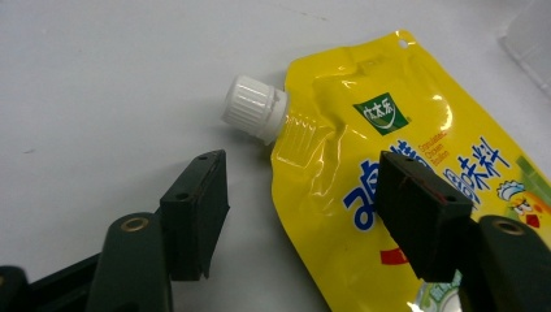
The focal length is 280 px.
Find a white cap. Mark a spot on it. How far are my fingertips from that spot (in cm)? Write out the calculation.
Where the fingertips would meet: pixel (299, 174), depth ≈ 11.4 cm
White cap: pixel (254, 108), depth ≈ 10.5 cm
Ahead = object depth − fingertip depth = 10.5 − 11.4 = -0.9 cm
Right of the fingertips ≈ -1.8 cm
Down from the fingertips ≈ -2.5 cm
Total distance = √(ahead² + right² + down²) = √((-0.9)² + (-1.8)² + (-2.5)²) = 3.2 cm
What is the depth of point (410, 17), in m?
0.21
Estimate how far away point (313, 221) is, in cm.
9.9
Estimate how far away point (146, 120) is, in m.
0.12
